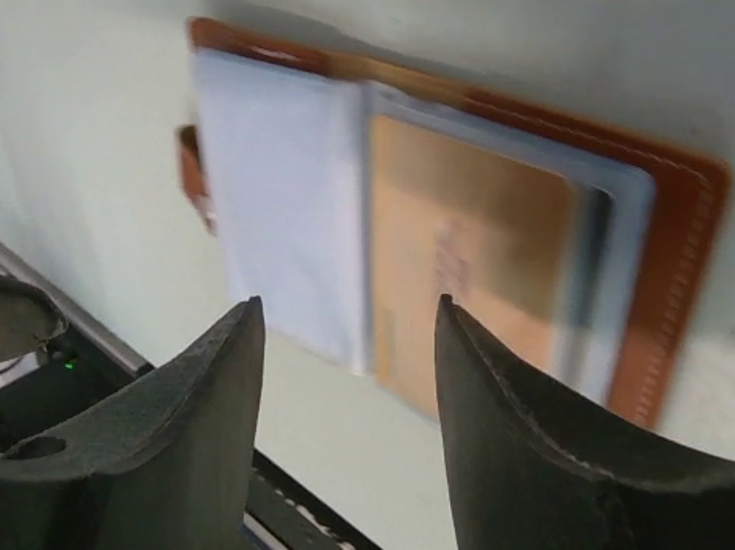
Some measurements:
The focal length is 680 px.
How should the gripper move sideways to get away from the tan-orange credit card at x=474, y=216: to the left or to the right?
A) right
B) left
B
Horizontally in the image, is the card holder at x=691, y=177 on the left or the right of the tan-orange credit card?
A) left
B) right
B
